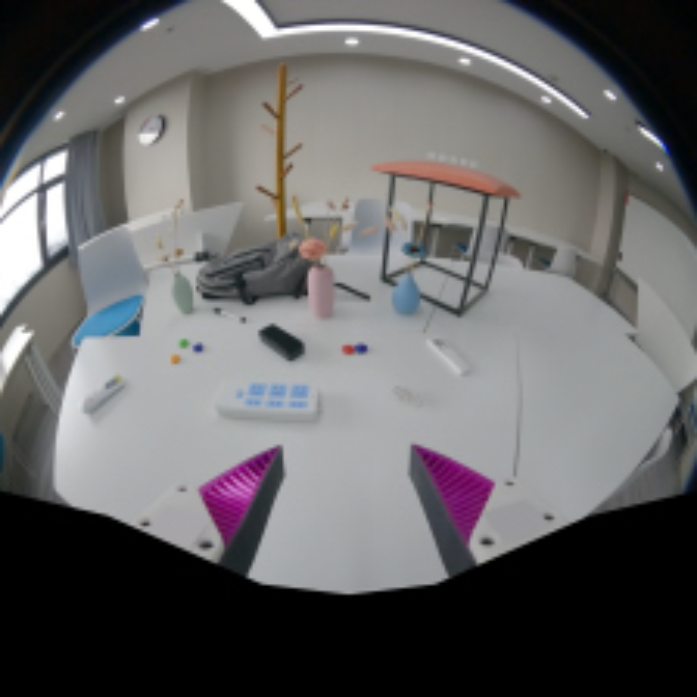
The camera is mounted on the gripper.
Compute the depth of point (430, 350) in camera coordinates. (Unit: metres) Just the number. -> 0.7
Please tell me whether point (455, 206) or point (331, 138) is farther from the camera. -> point (455, 206)
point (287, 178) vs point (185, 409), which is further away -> point (287, 178)
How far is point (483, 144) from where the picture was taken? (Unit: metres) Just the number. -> 2.0
